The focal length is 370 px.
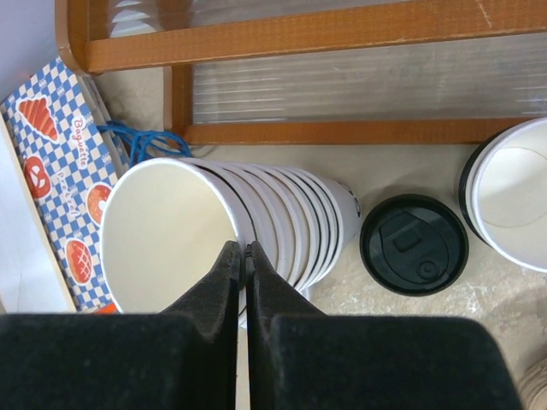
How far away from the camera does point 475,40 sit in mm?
328

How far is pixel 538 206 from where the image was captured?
292 millimetres

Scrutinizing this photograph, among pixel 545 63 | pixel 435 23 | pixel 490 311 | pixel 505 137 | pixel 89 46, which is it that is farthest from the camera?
pixel 490 311

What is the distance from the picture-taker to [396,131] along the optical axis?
330mm

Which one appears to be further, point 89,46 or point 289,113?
point 289,113

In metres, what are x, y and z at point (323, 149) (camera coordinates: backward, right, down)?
(-0.368, 0.048, -0.055)

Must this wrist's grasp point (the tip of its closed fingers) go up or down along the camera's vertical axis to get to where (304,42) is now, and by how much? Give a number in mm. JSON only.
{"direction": "up", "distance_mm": 108}

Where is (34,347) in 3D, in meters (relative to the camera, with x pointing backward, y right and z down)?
(-0.030, -0.021, 0.012)

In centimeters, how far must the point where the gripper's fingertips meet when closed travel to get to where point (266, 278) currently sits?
4.8

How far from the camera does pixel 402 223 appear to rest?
324 mm

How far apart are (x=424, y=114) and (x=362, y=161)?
67mm

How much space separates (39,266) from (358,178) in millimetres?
389

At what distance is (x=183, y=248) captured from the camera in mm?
213

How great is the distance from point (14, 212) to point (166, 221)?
1.154 ft

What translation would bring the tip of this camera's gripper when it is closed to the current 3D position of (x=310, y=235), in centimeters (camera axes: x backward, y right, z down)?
(-5.9, 3.3, -0.1)

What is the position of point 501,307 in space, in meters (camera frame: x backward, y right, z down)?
(-0.344, 0.204, 0.092)

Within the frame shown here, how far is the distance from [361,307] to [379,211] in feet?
0.35

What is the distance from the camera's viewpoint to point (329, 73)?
1.185 ft

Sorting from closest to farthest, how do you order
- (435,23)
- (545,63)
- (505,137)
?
1. (435,23)
2. (505,137)
3. (545,63)

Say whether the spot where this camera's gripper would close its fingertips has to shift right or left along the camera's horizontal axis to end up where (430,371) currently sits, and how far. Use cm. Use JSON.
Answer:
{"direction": "right", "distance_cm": 2.6}

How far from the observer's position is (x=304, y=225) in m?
0.20

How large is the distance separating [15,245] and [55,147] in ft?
0.49

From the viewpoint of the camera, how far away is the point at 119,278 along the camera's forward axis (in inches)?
7.32

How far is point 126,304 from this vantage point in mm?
182

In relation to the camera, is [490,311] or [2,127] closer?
[490,311]

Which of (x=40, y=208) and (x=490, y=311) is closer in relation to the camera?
(x=490, y=311)

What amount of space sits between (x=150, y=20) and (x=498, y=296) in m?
0.39
